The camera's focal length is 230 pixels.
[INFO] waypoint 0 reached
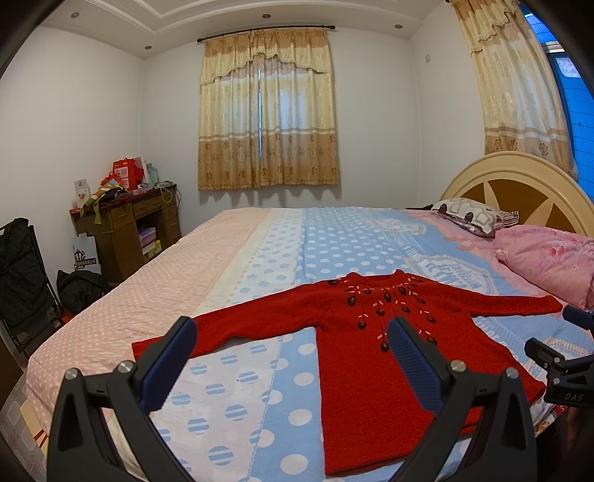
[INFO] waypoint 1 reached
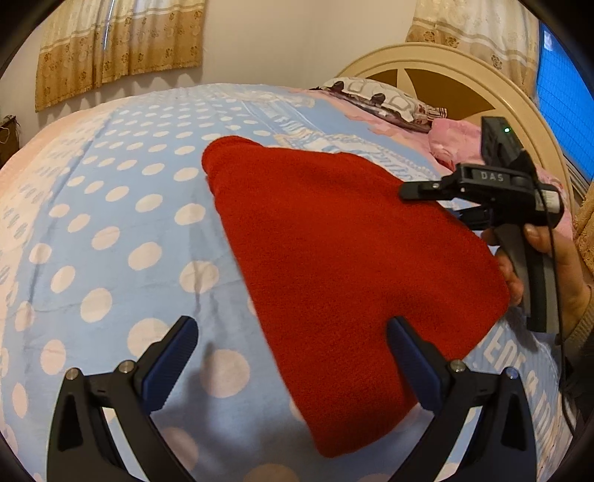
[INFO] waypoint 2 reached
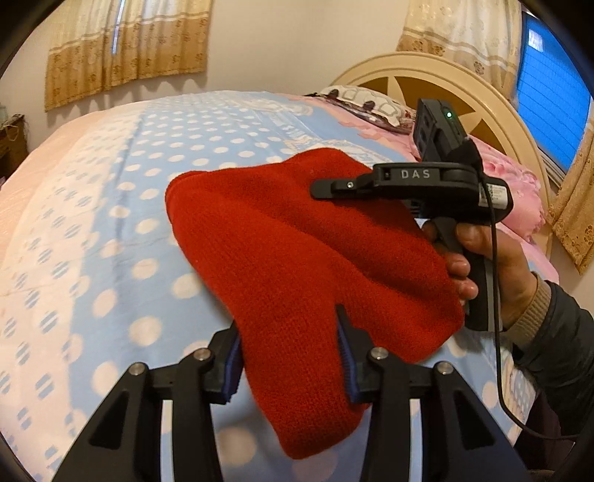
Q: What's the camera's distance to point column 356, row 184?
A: I'd say 6.2in.
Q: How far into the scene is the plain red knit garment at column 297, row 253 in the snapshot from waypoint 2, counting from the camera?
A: The depth is 5.3in.
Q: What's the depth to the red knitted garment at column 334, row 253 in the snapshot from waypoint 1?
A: Looks like 5.7in.
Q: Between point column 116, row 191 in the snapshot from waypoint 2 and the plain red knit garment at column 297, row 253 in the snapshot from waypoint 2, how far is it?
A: About 12.8in.
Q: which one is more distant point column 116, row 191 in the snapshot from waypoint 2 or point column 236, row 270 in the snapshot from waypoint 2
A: That's point column 116, row 191 in the snapshot from waypoint 2.
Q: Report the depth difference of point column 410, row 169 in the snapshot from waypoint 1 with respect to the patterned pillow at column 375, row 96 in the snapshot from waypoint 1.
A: Depth difference is -15.5in.
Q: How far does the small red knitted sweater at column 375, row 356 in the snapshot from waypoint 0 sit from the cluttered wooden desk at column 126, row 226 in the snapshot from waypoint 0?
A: Straight line: 76.8in.
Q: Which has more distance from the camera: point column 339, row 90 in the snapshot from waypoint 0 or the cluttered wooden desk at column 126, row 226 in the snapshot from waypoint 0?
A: Farther: point column 339, row 90 in the snapshot from waypoint 0
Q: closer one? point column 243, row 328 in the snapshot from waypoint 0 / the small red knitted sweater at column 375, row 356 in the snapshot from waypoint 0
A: The small red knitted sweater at column 375, row 356 in the snapshot from waypoint 0 is closer.
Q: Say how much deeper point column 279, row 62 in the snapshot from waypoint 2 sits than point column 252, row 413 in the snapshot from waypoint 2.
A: Point column 279, row 62 in the snapshot from waypoint 2 is 57.8in farther back.
